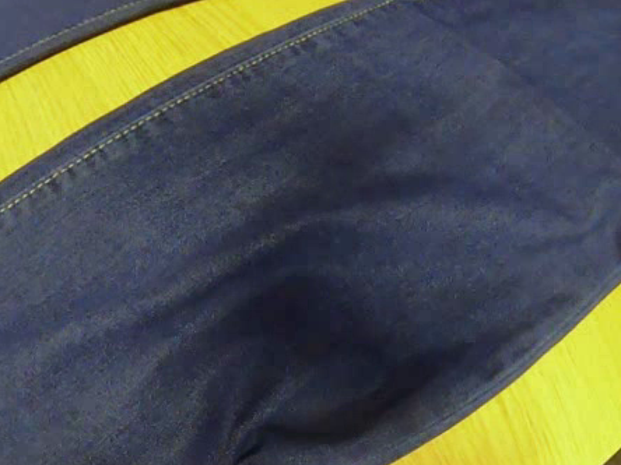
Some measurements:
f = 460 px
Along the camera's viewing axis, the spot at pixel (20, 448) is 0.102 m out.
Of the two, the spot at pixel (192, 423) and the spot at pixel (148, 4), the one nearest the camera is the spot at pixel (192, 423).
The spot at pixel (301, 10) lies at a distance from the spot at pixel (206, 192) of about 0.125 m.
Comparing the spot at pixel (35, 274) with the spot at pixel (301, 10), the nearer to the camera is the spot at pixel (35, 274).
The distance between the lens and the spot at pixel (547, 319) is 0.145 m.
